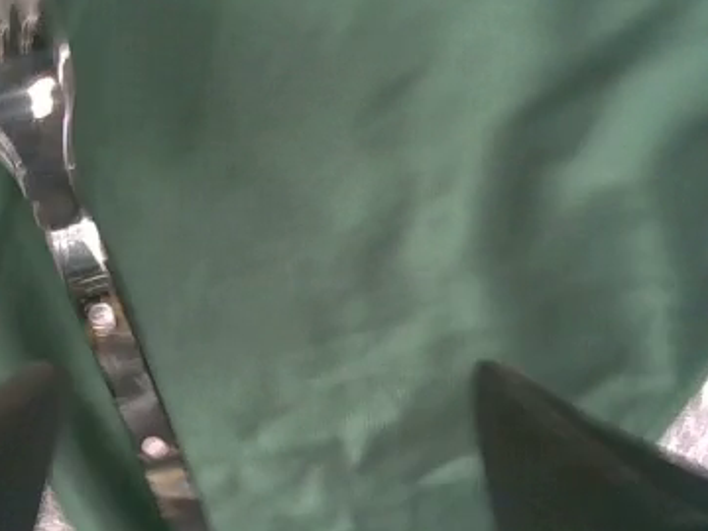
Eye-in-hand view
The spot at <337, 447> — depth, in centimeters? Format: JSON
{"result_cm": 25.1}
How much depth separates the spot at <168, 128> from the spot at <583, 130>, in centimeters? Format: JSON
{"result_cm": 3.9}
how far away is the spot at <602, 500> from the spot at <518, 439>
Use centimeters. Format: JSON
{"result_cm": 3.2}
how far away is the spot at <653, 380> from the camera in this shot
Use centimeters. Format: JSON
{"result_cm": 28.2}
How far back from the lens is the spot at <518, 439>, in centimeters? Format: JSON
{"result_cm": 12.6}
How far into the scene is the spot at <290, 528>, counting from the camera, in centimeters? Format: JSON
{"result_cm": 26.1}
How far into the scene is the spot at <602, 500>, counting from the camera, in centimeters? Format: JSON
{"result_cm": 9.4}
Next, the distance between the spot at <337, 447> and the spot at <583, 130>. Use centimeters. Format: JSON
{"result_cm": 12.2}
